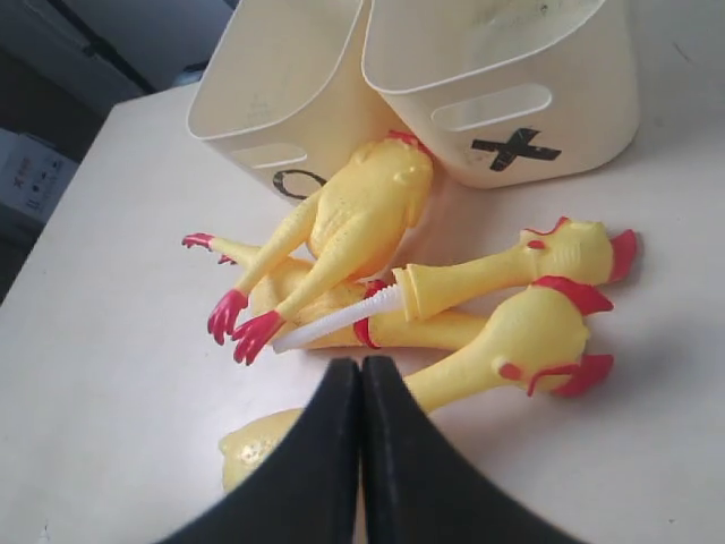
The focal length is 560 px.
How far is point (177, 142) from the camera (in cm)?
84.6
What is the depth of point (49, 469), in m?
0.623
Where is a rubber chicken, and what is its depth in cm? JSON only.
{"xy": [354, 221], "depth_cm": 42.1}
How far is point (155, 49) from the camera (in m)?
1.317
